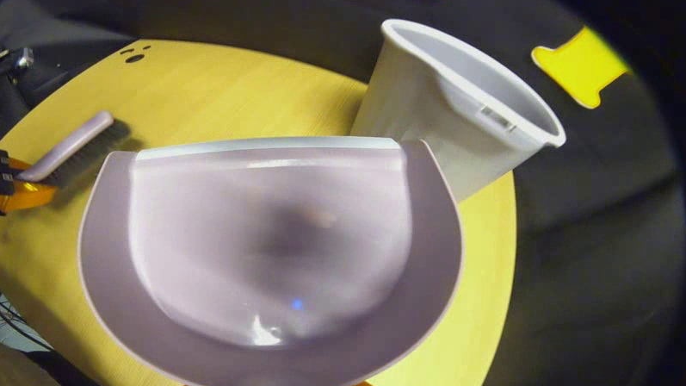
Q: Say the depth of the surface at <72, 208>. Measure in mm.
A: 254
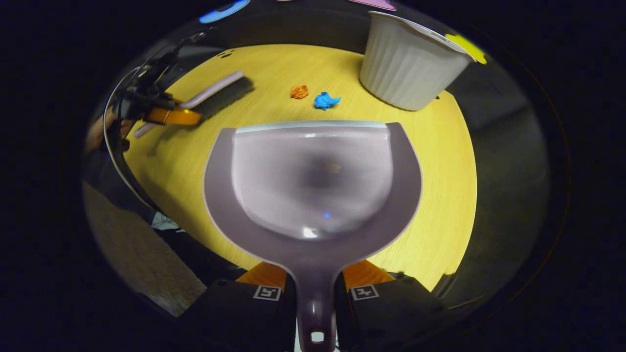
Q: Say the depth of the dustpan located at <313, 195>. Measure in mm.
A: 160
